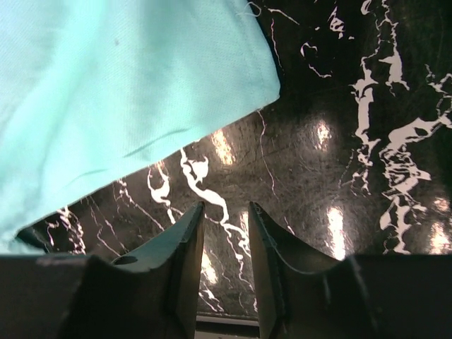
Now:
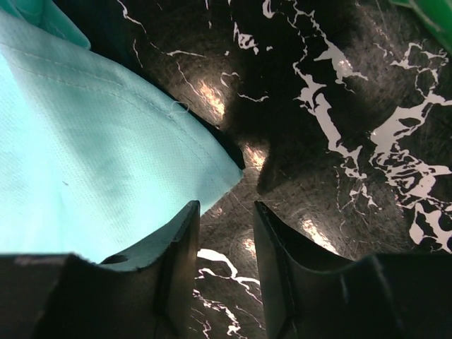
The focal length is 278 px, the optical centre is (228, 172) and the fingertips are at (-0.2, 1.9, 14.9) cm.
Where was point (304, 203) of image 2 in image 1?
[315, 172]
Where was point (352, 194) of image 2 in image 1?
[354, 175]
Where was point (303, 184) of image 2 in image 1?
[322, 156]
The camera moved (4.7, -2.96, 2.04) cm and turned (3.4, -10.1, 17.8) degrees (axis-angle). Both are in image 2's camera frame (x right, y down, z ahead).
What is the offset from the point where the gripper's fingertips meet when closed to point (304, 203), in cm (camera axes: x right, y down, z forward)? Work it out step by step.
Match in image 1: (315, 172)
Lens distortion: small
Without the rotation = (315, 172) rotated by (-3.4, 10.1, -17.8) degrees = (370, 152)
Disparity in x = 370 - 304 = 66 px
Pixels from centre = 370 - 228 = 142 px
Depth = (focal length · move right - pixels from centre · move ahead) / disparity = (278 · 4.7 - 142 · 2.04) / 66 = (1306.6 - 289.68) / 66 = 1016.92 / 66 = 15.4 cm
Right of the camera = (x - centre x) · depth / focal length = (304 - 228) · 15.4 / 278 = 4.2 cm
Down from the camera = (y - centre y) · depth / focal length = (203 - 172) · 15.4 / 278 = 1.7 cm
From the fingertips = (right, down, depth) - fingertips = (4.2, 1.7, 15.4) - (-0.2, 1.9, 14.9) = (4.4, -0.2, 0.5) cm
Between the fingers? maybe
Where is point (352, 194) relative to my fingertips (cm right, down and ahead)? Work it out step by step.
Match in image 1: (354, 175)
Lens distortion: small
Without the rotation = (354, 175) rotated by (-3.4, 10.1, -17.8) degrees = (415, 142)
Disparity in x = 415 - 352 = 63 px
Pixels from centre = 415 - 228 = 187 px
Depth = (focal length · move right - pixels from centre · move ahead) / disparity = (278 · 4.7 - 187 · 2.04) / 63 = (1306.6 - 381.48) / 63 = 925.12 / 63 = 14.7 cm
Right of the camera = (x - centre x) · depth / focal length = (352 - 228) · 14.7 / 278 = 6.6 cm
Down from the camera = (y - centre y) · depth / focal length = (194 - 172) · 14.7 / 278 = 1.2 cm
From the fingertips = (right, down, depth) - fingertips = (6.6, 1.2, 14.7) - (-0.2, 1.9, 14.9) = (6.8, -0.7, -0.2) cm
Between the fingers? no
